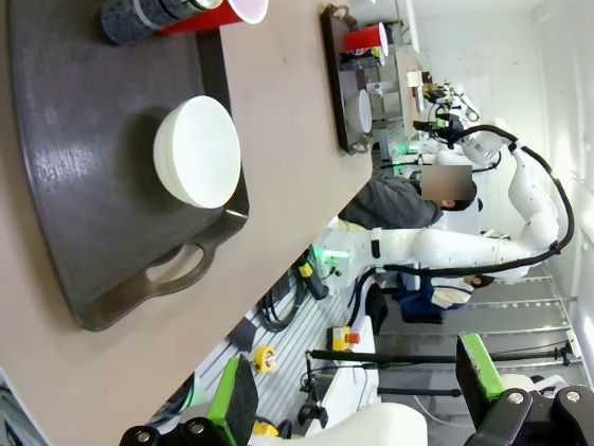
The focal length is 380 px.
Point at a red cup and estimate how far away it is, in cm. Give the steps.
Location: (371, 36)
Opposite edges: (345, 39), (387, 39)
Apparent size = 387 − 345 = 42 px
Actual size ≈ 11.4 cm
Distance = focal length × actual size ÷ apparent size = 380 × 11.4 ÷ 42 = 103.1 cm
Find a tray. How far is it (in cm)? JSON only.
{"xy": [92, 100], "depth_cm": 27.7}
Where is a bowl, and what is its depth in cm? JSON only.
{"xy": [196, 147], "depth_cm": 34.5}
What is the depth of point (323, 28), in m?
0.88
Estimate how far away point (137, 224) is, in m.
0.33
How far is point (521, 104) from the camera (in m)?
4.43
